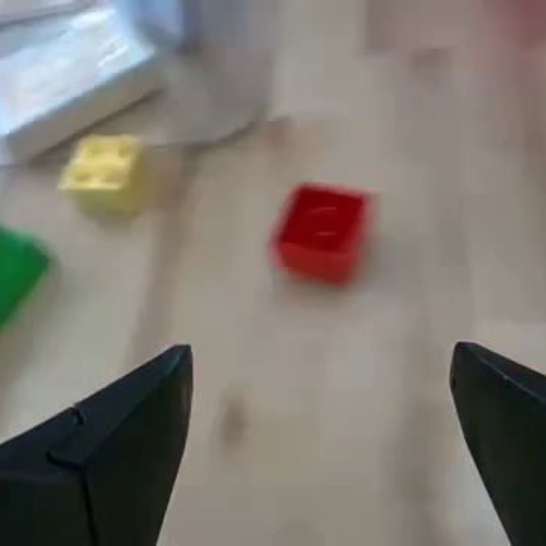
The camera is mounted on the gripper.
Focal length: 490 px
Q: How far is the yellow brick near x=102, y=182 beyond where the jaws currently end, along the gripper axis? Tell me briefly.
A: 128 mm in the pointing direction.
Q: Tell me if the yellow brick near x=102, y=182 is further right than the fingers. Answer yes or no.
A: No
